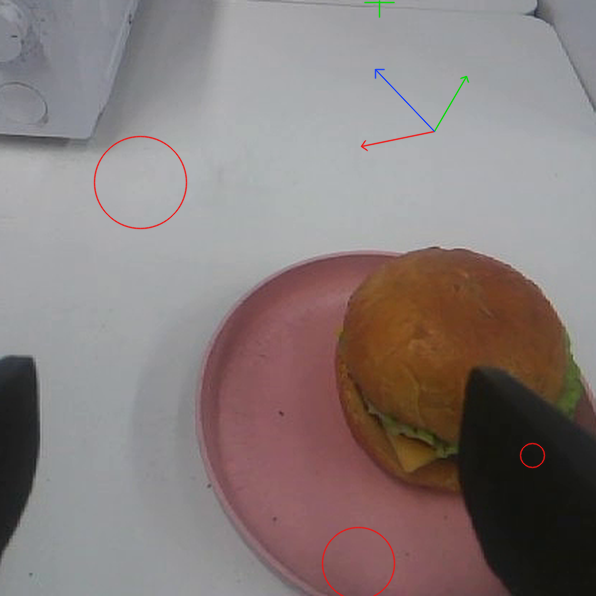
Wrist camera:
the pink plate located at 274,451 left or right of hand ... Right.
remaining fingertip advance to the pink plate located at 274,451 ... 19.9cm.
